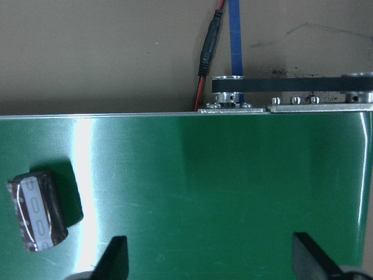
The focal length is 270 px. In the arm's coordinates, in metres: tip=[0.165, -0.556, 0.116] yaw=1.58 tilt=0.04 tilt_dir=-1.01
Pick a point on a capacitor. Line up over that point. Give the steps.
Capacitor: pixel (36, 213)
Spot straight below the gripper: (206, 210)
Error right in the picture ~ -0.126 m
Error up in the picture ~ 0.001 m
Picture right, in the arm's axes = (cos(yaw), sin(yaw)) = (cos(1.58), sin(1.58)) = (-0.009, 1.000)
Picture up, in the arm's axes = (-sin(yaw), cos(yaw)) = (-1.000, -0.009)
Move = error right * picture right + error up * picture up = -0.126 * (-0.009, 1.000) + 0.001 * (-1.000, -0.009) = (0.000, -0.126) m
Target = tip + move = (0.165, -0.556) + (0.000, -0.126) = (0.165, -0.682) m
Length of the move = sqrt(0.000**2 + (-0.126)**2) = 0.126 m
Lined up before moving (within 0.02 m)? 0.126 >= 0.02, so no
